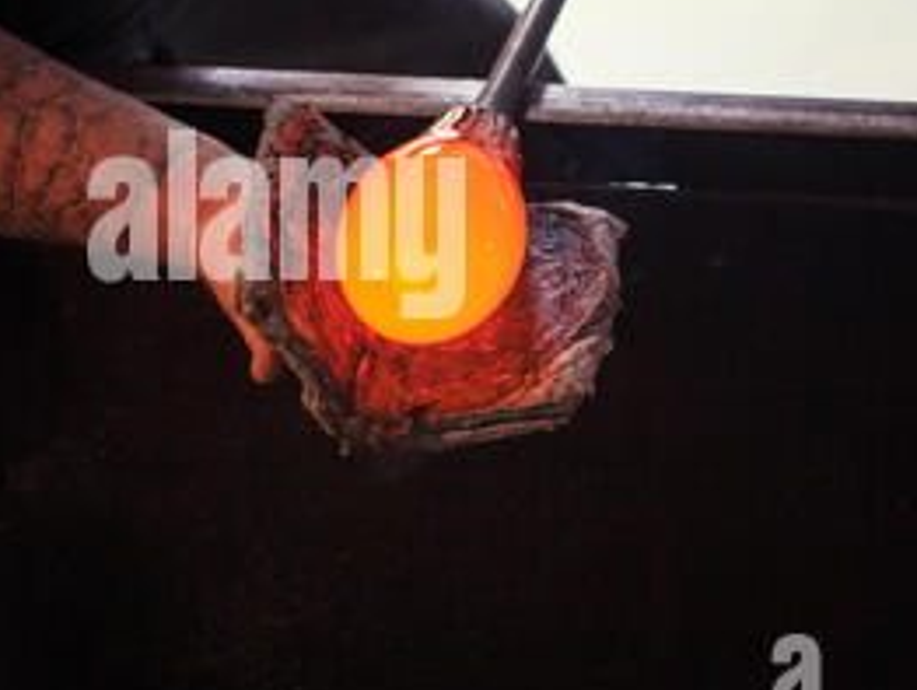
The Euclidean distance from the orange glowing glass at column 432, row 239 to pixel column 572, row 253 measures 0.16 m.
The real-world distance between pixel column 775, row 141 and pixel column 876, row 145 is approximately 0.07 m.
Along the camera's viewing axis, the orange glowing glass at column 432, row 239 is 1.15 m out.
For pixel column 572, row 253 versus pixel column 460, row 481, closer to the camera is pixel column 572, row 253.
